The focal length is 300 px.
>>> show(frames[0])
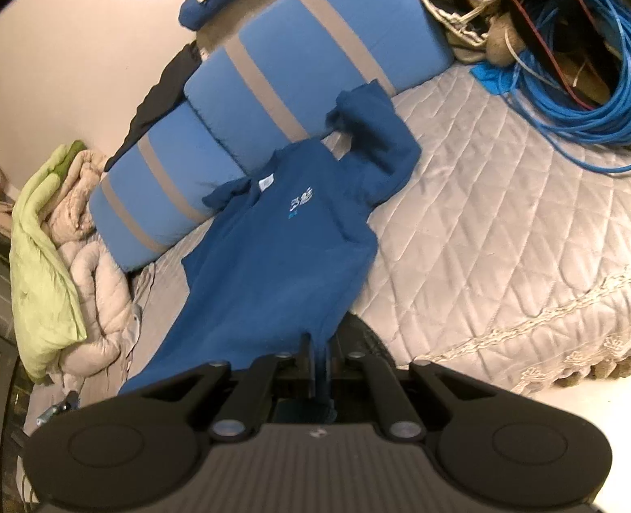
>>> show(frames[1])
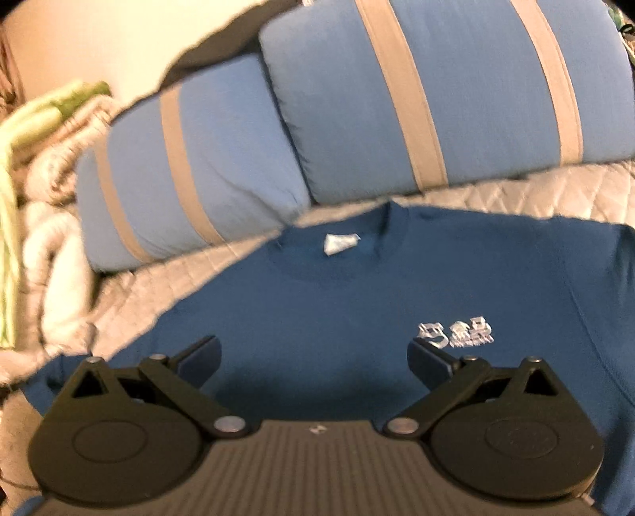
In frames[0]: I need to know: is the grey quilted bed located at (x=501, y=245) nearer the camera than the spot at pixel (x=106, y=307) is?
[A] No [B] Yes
B
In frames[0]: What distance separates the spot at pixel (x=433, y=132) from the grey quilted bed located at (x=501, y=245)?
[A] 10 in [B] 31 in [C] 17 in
A
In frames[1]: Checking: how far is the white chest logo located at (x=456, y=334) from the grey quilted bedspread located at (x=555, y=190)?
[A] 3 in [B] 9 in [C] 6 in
B
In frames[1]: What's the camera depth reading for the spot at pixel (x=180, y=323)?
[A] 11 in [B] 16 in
B
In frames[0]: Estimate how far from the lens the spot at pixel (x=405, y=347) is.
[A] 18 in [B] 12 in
B
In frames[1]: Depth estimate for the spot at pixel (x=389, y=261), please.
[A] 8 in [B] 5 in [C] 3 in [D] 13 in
D
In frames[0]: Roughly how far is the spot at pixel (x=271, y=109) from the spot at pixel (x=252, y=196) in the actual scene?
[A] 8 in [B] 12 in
A
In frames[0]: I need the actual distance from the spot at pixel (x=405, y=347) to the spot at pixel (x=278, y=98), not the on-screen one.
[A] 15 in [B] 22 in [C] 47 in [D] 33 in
B
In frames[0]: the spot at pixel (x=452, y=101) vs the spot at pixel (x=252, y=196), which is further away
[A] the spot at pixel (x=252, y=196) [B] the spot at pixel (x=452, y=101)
A
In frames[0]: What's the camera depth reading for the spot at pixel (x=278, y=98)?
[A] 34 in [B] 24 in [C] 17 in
B
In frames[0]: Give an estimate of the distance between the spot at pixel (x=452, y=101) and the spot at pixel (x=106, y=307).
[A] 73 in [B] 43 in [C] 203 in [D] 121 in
B
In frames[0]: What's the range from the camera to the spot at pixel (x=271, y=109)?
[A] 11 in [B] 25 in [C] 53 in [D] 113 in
B
